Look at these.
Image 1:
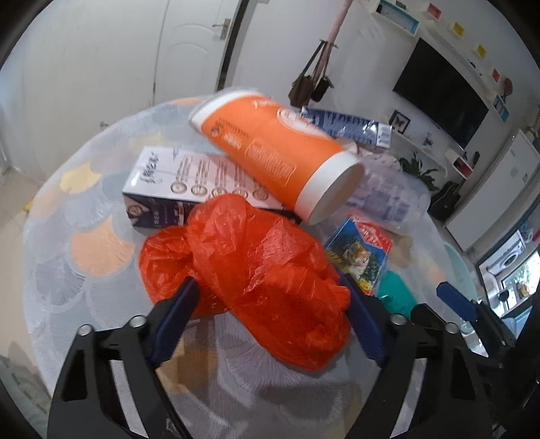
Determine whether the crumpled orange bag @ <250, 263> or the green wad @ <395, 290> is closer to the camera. crumpled orange bag
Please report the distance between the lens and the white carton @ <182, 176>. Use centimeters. 13.2
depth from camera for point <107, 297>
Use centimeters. 9.9
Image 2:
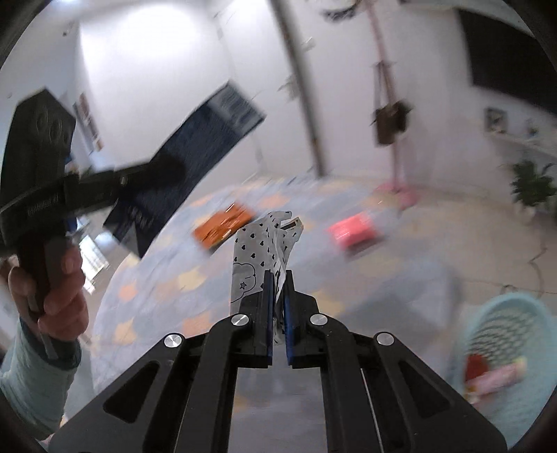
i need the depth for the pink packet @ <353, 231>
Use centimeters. 26.4
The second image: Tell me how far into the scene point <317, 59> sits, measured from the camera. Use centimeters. 127.1
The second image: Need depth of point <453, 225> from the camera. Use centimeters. 105.6
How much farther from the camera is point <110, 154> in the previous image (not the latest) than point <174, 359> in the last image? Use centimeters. 10.7
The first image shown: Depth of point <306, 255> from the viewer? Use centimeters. 10.0
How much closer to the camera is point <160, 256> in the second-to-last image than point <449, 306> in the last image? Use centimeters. 5.8
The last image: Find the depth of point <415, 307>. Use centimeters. 18.0
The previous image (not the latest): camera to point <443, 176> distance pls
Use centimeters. 160.5
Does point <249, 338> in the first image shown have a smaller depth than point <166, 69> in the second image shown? yes
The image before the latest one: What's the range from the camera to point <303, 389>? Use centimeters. 10.4
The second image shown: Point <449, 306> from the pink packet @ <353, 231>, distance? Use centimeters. 15.6
